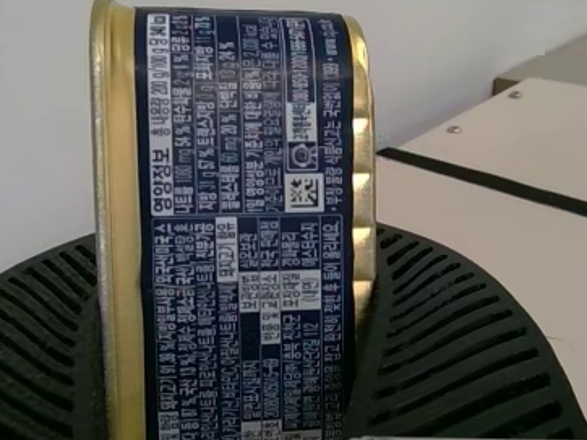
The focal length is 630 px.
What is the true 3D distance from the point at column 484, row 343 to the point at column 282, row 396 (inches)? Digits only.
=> 1.3
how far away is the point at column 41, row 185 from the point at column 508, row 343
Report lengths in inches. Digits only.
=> 14.8
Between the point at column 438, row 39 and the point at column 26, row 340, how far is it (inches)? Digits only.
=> 26.2
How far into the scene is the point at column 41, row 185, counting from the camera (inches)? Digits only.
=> 16.3
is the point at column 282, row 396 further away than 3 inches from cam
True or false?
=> True
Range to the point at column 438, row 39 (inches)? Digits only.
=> 27.2
